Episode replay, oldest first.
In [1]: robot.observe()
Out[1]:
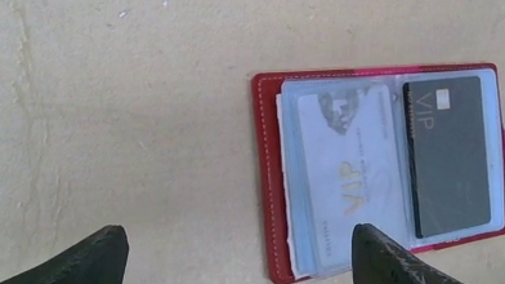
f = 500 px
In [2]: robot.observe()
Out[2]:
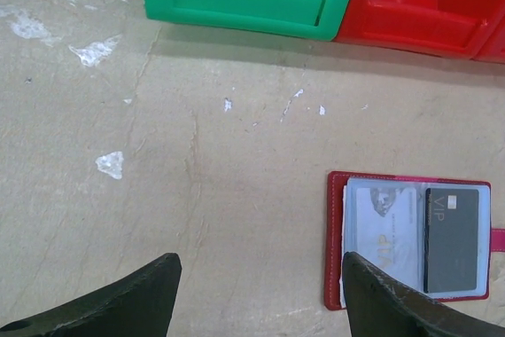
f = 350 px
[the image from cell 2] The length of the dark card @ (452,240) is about 8.5 centimetres.
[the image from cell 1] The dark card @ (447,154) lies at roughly 28.0 centimetres from the camera.
